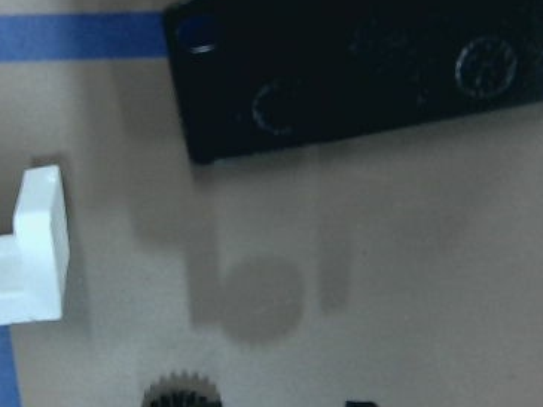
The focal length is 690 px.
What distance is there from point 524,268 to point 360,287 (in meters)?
0.044

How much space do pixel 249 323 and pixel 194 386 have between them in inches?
0.94

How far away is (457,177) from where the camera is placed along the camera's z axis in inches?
6.78

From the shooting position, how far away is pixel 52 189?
14.0 centimetres

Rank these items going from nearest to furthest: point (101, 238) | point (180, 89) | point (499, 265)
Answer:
point (180, 89)
point (101, 238)
point (499, 265)

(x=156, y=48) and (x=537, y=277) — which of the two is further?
(x=537, y=277)

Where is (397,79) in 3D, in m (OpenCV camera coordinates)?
(0.027, -0.026, 0.147)

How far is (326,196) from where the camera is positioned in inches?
6.63

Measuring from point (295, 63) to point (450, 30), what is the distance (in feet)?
0.108

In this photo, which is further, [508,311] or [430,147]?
[508,311]

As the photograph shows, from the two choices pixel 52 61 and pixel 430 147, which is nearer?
pixel 52 61

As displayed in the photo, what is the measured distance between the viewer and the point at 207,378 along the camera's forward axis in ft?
0.601

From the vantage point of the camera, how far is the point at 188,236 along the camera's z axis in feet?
0.546

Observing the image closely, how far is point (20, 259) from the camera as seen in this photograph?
147 millimetres

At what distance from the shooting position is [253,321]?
179mm

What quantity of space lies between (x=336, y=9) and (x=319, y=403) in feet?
0.354

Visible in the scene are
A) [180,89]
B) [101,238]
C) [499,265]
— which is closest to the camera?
[180,89]

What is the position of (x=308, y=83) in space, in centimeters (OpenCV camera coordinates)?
(0.8, -2.5, 14.4)

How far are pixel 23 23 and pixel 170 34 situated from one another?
0.032m

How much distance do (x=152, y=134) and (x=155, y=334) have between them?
5.4 centimetres

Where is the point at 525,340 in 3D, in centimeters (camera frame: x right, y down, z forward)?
(7.0, 3.8, 19.5)

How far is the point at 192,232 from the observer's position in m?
0.166

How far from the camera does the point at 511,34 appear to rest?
5.81 inches
